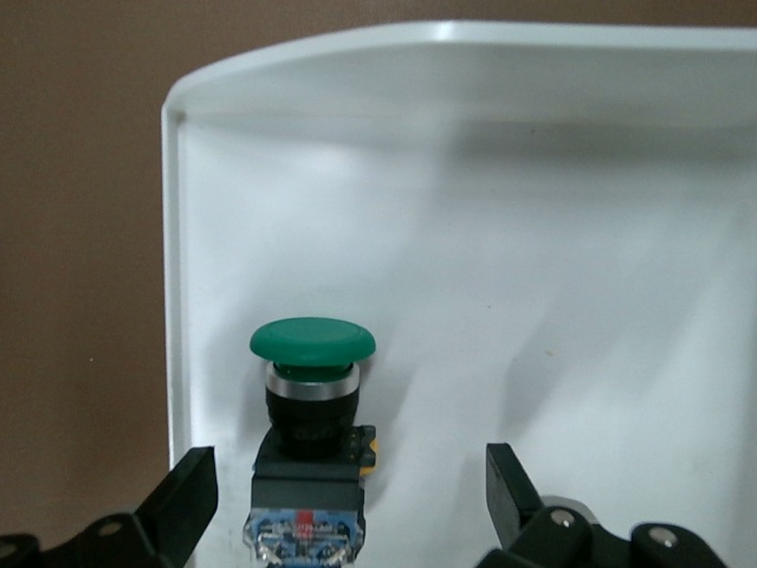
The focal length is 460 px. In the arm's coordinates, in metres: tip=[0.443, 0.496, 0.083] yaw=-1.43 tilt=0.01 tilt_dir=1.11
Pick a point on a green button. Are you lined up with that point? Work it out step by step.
Green button: at (296, 342)
Spot straight below the gripper: (351, 452)
Error right in the image ~ -0.014 m
Error up in the image ~ 0.045 m
Image right, in the arm's axes = (cos(yaw), sin(yaw)) = (cos(-1.43), sin(-1.43)) = (0.140, -0.990)
Image up, in the arm's axes = (-sin(yaw), cos(yaw)) = (0.990, 0.140)
Move = error right * image right + error up * image up = -0.014 * (0.140, -0.990) + 0.045 * (0.990, 0.140) = (0.043, 0.020) m
Target = tip + move = (0.443, 0.496) + (0.043, 0.020) = (0.486, 0.516) m
Distance to move = sqrt(0.043**2 + 0.020**2) = 0.047 m
Lined up (within 0.02 m)? 0.047 >= 0.02, so no
